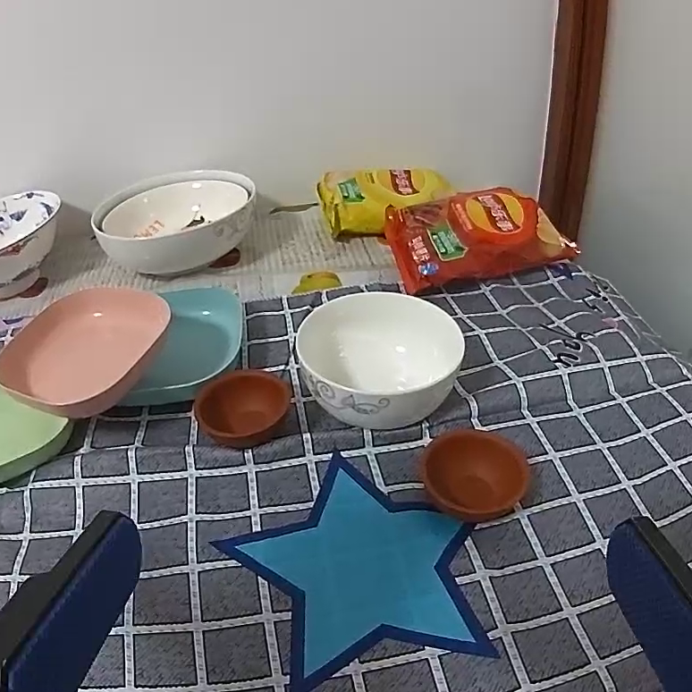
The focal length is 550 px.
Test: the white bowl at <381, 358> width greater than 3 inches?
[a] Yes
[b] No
[a] Yes
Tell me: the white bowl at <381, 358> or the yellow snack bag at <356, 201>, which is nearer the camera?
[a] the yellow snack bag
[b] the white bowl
[b] the white bowl
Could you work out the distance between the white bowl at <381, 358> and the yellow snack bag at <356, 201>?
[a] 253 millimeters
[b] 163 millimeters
[a] 253 millimeters
